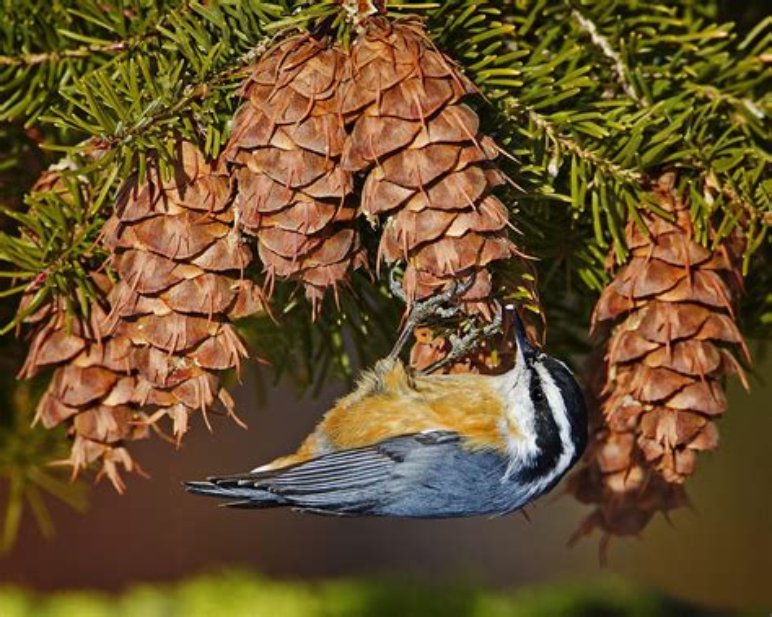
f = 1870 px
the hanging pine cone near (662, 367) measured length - 2.9 in.
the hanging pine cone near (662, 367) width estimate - 1.2 in.
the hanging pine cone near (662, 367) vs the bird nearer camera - The hanging pine cone.
